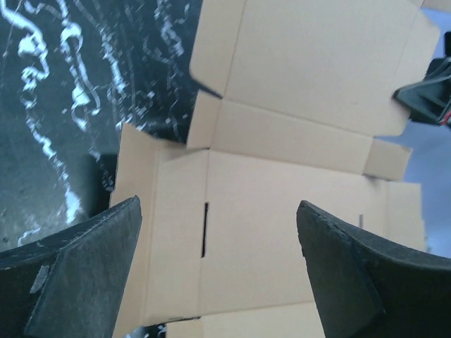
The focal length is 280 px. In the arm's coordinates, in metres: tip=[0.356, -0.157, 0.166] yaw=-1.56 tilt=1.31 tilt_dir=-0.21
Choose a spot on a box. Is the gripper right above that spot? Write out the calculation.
Box: at (306, 75)
Going straight down, the gripper lands at: (119, 235)
Offset right in the image ≈ 0.155 m
Offset up in the image ≈ 0.186 m
Image right, in the arm's axes = (cos(yaw), sin(yaw)) = (cos(-1.56), sin(-1.56)) = (0.011, -1.000)
Image up, in the arm's axes = (-sin(yaw), cos(yaw)) = (1.000, 0.011)
Move = offset right × image right + offset up × image up = 0.155 × (0.011, -1.000) + 0.186 × (1.000, 0.011) = (0.188, -0.153) m
New position = tip + move = (0.356, -0.157) + (0.188, -0.153) = (0.544, -0.310) m
Distance to move = √(0.188² + (-0.153)²) = 0.242 m
Lined up (within 0.02 m)? 0.242 ≥ 0.02, so no
